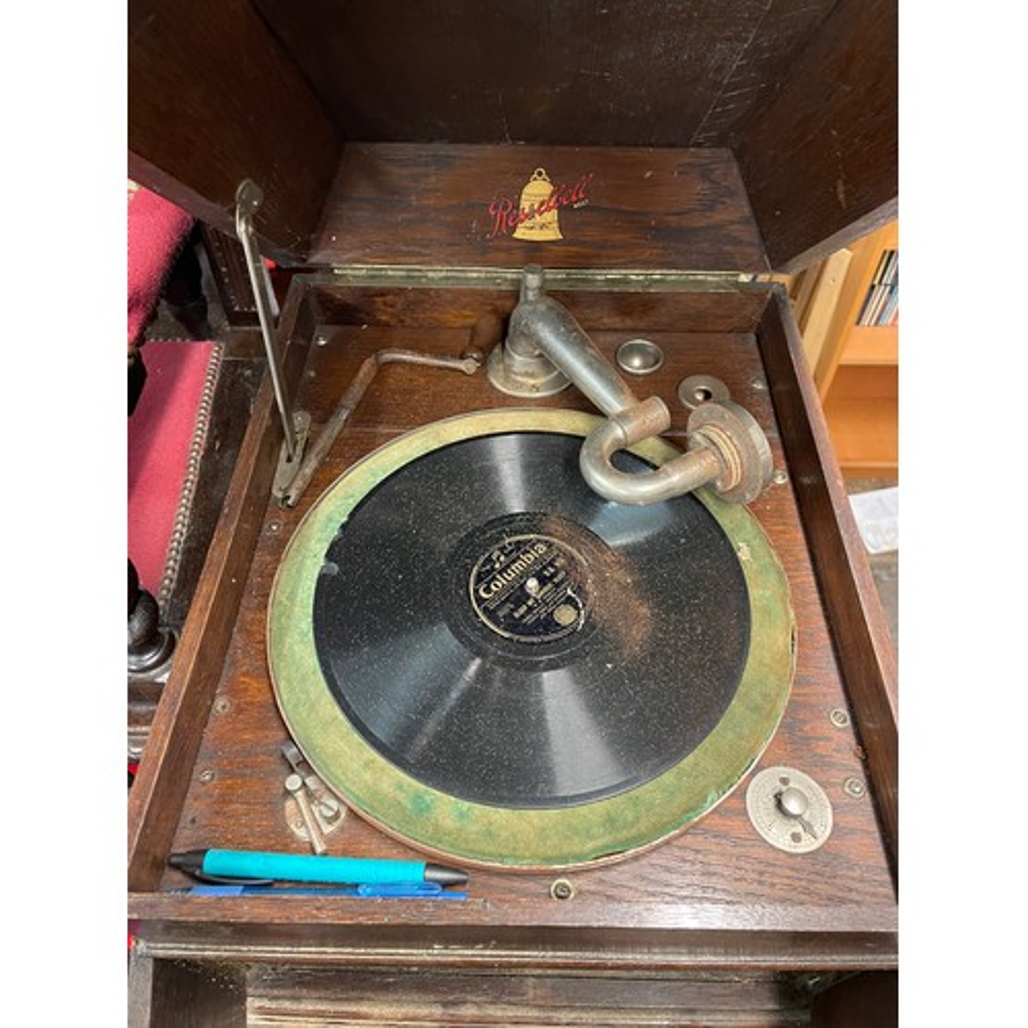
[INFO] deeper of the round metal fitting near column 732, row 449 and the pen clip near column 231, row 880: The round metal fitting.
[INFO] deeper of the bent metal rod near column 354, row 401 and the blue ballpoint pen near column 309, row 868: The bent metal rod.
[INFO] distance camera to the turntable platter: 0.707 m.
